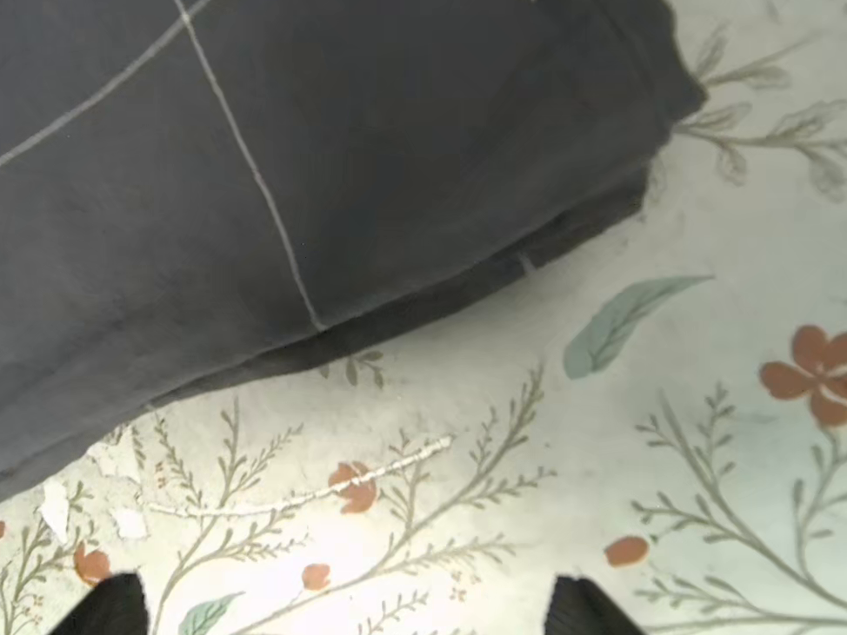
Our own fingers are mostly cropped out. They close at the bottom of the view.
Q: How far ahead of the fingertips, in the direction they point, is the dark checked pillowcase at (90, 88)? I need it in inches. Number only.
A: 2.4
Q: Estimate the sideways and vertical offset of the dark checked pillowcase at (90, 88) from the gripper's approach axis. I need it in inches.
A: 2.2 left, 2.6 up
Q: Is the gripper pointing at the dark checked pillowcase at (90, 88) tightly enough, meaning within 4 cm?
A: no
